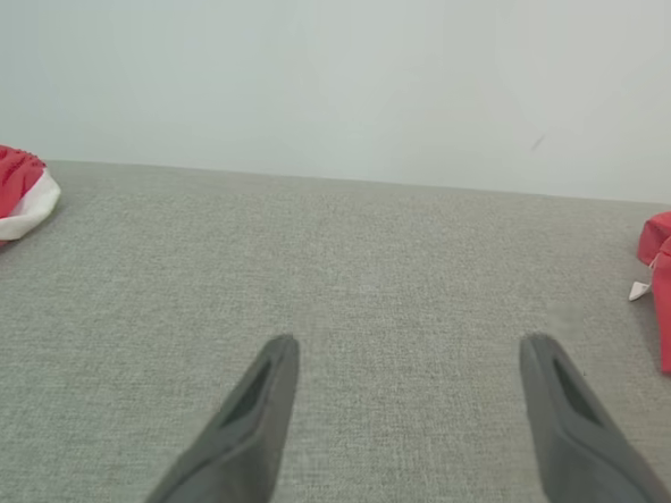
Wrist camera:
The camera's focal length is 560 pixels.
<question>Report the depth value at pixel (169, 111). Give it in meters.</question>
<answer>It's roughly 0.595 m from the lens.</answer>
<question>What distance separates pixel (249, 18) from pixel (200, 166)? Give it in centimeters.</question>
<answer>approx 15.3 cm</answer>
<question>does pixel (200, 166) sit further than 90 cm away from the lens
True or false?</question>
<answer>False.</answer>
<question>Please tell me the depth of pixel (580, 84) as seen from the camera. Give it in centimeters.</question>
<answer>Its depth is about 57.3 cm.</answer>
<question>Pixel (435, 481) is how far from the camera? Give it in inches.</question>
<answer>I'd say 7.3 in.</answer>
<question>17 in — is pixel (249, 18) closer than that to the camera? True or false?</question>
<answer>False.</answer>
